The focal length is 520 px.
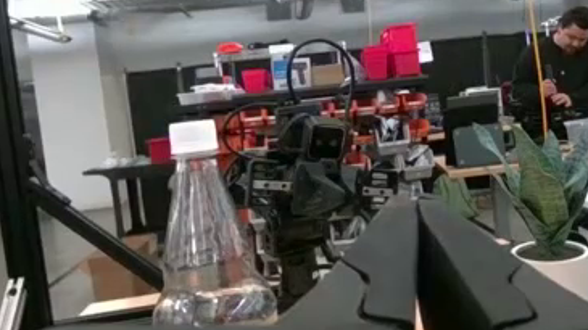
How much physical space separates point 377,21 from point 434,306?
15.937 feet

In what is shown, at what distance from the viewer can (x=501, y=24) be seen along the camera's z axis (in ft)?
15.16

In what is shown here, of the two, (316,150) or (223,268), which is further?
(316,150)

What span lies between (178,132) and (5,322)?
500 millimetres

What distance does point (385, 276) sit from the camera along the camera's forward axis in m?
0.07

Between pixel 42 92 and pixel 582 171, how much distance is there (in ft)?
16.93

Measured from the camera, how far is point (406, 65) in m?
2.35

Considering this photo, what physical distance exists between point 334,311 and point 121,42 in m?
5.33

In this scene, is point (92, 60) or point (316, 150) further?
point (92, 60)

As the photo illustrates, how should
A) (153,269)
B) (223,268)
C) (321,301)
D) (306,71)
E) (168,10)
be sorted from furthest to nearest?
(168,10) → (306,71) → (153,269) → (223,268) → (321,301)

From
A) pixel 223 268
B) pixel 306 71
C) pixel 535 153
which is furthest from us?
pixel 306 71

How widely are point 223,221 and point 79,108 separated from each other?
198.73 inches

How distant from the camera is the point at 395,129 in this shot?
92.07 inches

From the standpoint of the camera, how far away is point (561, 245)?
0.61 metres

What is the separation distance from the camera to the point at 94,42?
502.8cm

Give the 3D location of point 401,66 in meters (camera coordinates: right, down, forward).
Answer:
(0.498, -0.451, 2.355)

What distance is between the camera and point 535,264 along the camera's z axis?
0.60 meters

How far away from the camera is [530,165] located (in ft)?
1.87

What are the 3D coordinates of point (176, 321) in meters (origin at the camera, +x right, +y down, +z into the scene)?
(-0.073, 0.098, 0.353)

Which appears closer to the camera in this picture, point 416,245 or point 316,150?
point 416,245

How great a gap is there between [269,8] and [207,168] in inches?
188.10

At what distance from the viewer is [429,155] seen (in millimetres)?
2325

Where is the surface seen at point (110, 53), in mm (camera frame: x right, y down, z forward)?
(-1671, -1033, 5033)
